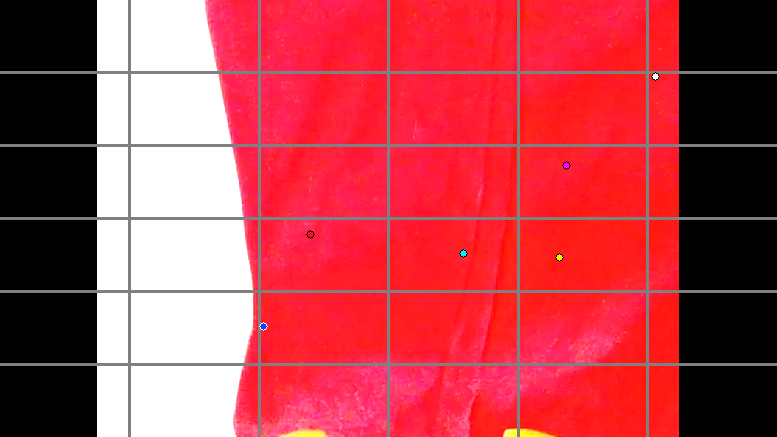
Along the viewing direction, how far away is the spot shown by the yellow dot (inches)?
Maybe 4.6 inches.
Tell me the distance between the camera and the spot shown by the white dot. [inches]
Roughly 3.7 inches.
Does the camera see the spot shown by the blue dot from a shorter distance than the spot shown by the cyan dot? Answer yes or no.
no
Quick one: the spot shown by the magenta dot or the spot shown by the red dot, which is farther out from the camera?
I think the spot shown by the red dot.
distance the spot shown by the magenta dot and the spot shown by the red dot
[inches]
About 3.6 inches apart.
